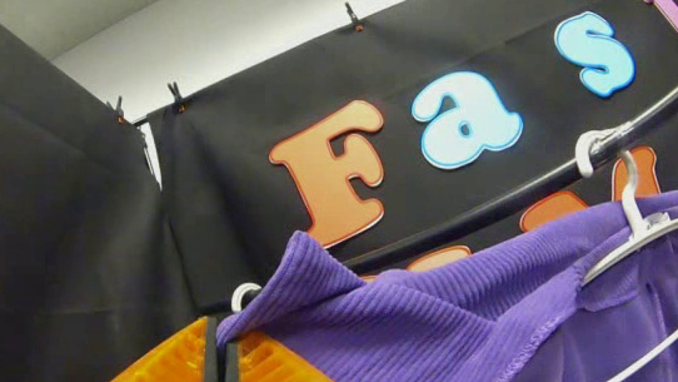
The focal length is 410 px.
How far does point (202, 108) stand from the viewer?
3.420 feet

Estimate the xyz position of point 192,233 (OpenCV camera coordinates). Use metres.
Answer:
(-0.341, 0.122, 0.902)

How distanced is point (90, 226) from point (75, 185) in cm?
8.6

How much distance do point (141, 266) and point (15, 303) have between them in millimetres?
366

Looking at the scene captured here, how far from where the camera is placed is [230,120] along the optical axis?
1004 mm

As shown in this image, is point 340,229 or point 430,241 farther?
point 340,229

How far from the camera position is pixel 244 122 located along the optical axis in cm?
99.3

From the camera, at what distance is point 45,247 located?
44.5cm

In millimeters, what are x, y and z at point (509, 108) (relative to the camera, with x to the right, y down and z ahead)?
(390, -184, 820)

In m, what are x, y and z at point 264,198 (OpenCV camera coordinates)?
(-0.167, 0.020, 0.899)

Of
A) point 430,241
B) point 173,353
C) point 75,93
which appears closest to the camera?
point 173,353

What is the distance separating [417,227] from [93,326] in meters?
0.605

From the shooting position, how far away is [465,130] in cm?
83.6

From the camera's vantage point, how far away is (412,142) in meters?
0.864

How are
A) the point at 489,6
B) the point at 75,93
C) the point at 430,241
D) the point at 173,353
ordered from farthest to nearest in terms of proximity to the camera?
the point at 489,6 → the point at 75,93 → the point at 430,241 → the point at 173,353

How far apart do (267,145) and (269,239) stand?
0.843 feet

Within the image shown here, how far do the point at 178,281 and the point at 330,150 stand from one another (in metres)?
0.480

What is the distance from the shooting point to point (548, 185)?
0.262m

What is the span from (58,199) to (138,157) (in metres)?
0.427

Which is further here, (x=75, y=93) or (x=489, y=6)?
(x=489, y=6)

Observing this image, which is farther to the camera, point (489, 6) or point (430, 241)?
point (489, 6)

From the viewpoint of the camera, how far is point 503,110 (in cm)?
82.4

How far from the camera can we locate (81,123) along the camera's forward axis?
0.685 metres
